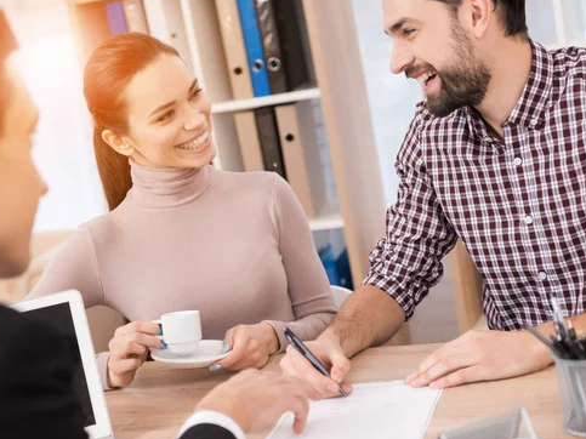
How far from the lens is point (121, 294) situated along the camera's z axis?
188cm

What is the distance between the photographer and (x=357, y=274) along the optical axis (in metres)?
2.75

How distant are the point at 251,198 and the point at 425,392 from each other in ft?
2.35

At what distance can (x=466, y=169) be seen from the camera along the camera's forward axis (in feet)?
5.80

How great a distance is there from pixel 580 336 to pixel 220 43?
6.24ft

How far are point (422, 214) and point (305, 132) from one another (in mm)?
999

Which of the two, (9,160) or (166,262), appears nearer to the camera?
(9,160)

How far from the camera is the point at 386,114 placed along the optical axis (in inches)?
116

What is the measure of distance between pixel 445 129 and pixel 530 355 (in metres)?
0.62

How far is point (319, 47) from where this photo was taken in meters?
2.60

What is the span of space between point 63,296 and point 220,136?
58.3 inches

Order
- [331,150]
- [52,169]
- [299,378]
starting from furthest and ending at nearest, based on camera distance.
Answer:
1. [52,169]
2. [331,150]
3. [299,378]

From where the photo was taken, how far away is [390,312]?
1.75 metres

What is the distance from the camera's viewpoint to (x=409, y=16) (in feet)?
5.81

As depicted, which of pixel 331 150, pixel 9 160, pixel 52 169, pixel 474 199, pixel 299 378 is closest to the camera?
pixel 9 160

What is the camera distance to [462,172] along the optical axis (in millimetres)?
1772

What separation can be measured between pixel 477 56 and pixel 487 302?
1.68ft

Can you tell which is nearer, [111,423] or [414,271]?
[111,423]

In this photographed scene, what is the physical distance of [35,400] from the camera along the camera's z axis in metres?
0.75

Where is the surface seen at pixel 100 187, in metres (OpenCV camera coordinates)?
(-0.74, -0.12, 3.47)

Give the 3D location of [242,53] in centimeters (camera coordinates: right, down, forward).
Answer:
(-15, -50, 272)

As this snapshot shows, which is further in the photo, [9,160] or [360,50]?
[360,50]

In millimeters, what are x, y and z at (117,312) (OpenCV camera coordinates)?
(-427, 225, 2202)
